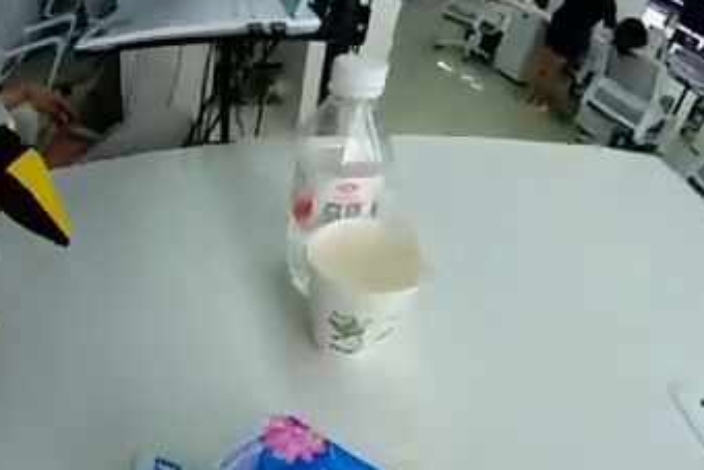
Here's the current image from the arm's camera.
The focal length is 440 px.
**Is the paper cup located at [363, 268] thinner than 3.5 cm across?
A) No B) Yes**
A)

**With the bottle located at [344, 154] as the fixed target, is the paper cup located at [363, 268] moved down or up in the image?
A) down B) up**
B)

